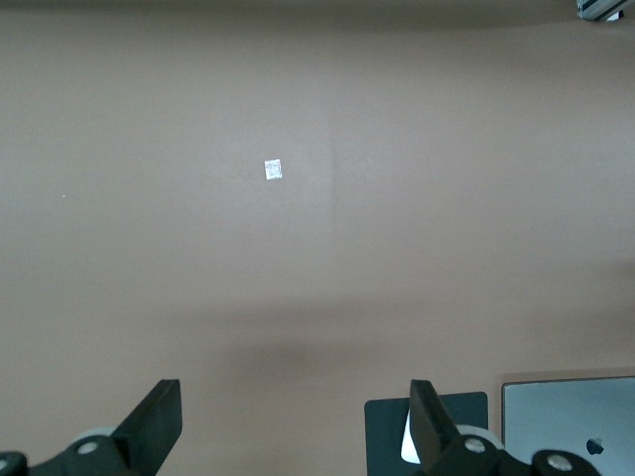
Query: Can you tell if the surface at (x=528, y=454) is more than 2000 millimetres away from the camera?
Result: nope
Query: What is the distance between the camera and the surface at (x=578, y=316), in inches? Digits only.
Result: 25.2
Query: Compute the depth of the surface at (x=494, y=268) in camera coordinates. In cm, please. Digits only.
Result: 63.1
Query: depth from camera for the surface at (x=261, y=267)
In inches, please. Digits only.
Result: 24.2
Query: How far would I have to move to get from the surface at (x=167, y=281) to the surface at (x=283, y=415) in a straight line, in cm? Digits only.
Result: 28.6
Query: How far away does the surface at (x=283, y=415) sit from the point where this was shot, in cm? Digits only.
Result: 62.8
